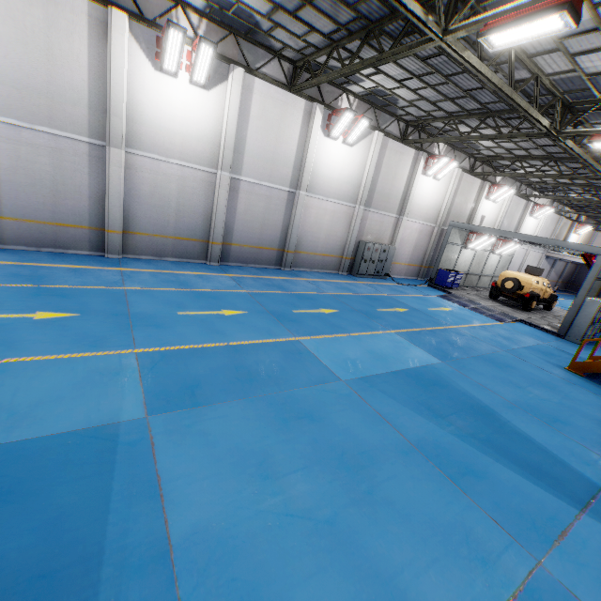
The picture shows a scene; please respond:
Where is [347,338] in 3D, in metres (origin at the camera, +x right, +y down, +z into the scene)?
(1.46, 1.17, 9.24)

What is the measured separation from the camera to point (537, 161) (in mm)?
19109

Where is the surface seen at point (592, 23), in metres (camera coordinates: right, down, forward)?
(7.17, -6.82, 7.39)

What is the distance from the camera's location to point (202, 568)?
2.99m

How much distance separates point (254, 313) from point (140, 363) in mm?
4164

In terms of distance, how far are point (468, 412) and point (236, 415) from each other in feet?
16.8

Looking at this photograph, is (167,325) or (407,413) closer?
(407,413)

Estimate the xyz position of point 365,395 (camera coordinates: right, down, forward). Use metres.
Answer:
(1.41, 2.06, 6.49)

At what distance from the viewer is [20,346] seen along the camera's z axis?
18.3 feet

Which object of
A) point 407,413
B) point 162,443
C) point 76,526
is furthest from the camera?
point 407,413

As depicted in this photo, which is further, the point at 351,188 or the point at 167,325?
the point at 351,188

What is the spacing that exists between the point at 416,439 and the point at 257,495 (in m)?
3.13

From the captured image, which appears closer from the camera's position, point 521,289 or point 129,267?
point 129,267

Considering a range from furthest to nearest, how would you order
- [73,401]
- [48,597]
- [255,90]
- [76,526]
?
[255,90], [73,401], [76,526], [48,597]

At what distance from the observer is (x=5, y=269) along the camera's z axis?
8734mm

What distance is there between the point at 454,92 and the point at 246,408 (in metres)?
14.7

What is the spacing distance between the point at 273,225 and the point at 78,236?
8122mm

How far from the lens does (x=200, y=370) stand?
609 centimetres

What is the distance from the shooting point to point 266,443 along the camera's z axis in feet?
15.3

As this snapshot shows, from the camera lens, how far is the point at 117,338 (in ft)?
21.5

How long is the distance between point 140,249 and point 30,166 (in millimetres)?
4115

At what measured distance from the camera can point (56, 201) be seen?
10578mm

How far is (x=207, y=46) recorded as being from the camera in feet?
33.6
